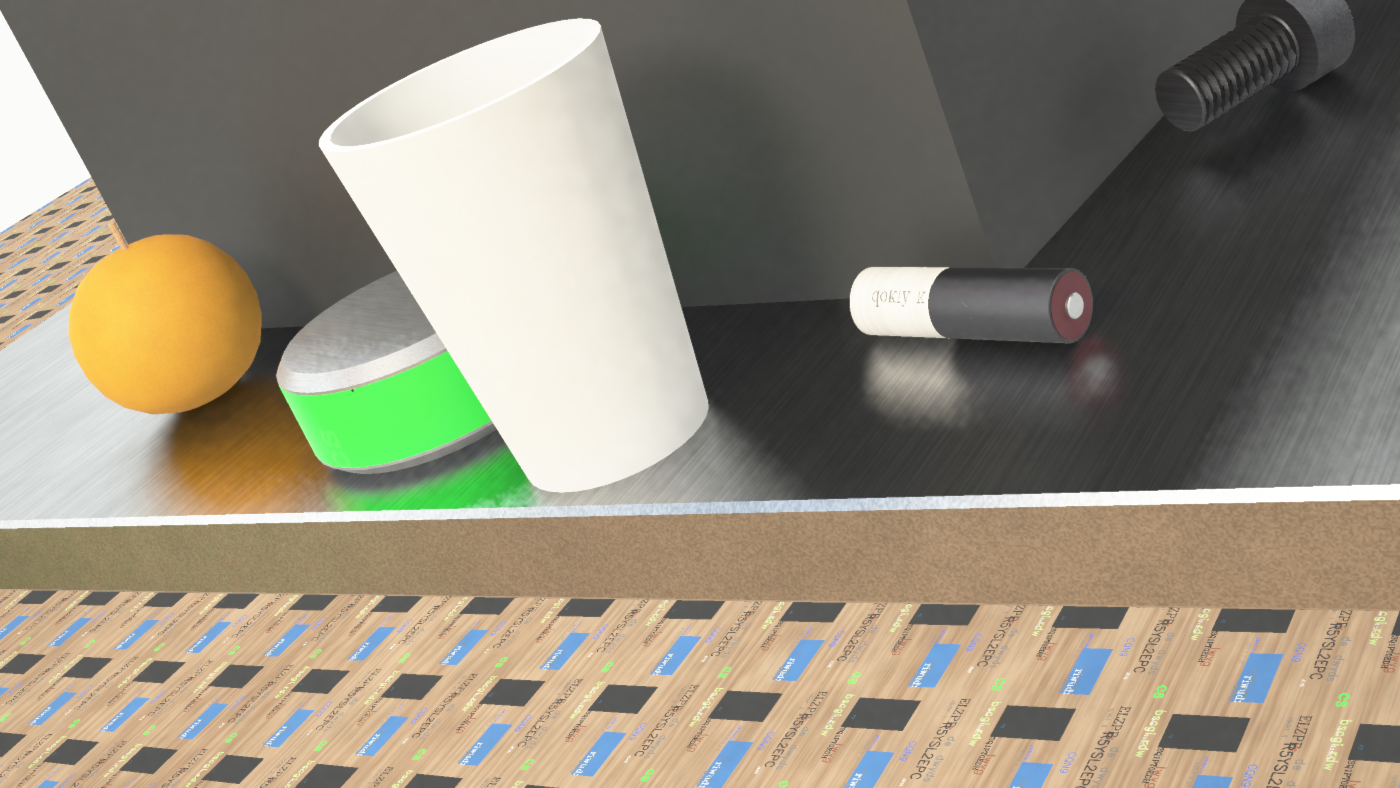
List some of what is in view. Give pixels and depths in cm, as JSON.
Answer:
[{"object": "bolt", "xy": [1257, 58], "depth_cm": 51.0}, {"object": "battery", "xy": [973, 303], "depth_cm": 44.6}]

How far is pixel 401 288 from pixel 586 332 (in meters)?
0.135

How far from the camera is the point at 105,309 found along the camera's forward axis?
612 mm

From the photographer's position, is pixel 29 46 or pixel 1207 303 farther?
pixel 29 46

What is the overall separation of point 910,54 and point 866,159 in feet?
0.120

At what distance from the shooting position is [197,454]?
1.979ft

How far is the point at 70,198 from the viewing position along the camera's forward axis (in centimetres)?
544.1

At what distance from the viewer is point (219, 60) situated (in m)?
0.626

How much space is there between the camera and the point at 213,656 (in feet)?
7.472

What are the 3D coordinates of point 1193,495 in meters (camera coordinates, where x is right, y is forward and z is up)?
(0.100, 0.362, -0.021)

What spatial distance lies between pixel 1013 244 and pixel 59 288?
4.286m

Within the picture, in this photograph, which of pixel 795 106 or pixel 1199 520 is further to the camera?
pixel 795 106

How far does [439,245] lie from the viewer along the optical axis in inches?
16.99

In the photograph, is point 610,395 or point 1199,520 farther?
point 610,395

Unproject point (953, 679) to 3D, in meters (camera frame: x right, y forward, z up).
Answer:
(0.234, 1.657, -0.264)

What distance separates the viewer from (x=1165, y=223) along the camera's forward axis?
1.574ft

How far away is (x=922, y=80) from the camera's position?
1.503 feet

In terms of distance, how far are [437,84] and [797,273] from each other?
0.384 ft
